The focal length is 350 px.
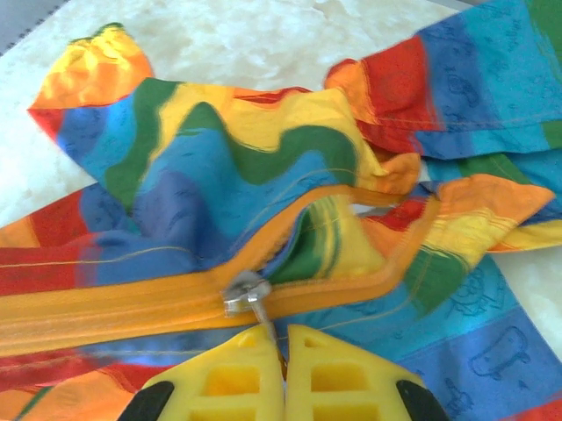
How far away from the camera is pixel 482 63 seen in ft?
0.92

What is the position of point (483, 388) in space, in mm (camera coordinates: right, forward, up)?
(116, 196, -100)

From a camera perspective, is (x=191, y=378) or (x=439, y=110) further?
(x=439, y=110)

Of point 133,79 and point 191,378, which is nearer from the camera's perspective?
point 191,378

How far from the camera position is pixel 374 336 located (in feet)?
0.68

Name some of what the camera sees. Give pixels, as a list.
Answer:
- orange zipper tape (105, 307)
- silver slider (247, 292)

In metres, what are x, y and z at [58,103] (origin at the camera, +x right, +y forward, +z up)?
(-0.259, 0.397, 0.129)

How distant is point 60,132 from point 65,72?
0.358 ft

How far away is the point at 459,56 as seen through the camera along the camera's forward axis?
11.11 inches

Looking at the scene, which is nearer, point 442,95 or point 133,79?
point 442,95

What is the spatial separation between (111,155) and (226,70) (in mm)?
155

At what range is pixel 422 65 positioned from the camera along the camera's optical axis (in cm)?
27.7

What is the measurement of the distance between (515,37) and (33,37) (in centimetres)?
59.0

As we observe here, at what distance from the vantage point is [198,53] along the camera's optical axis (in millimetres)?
404

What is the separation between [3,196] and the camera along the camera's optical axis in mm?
375

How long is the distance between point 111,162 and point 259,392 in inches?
12.72

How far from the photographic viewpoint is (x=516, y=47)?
0.28 meters

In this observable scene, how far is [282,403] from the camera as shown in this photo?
5.8 centimetres
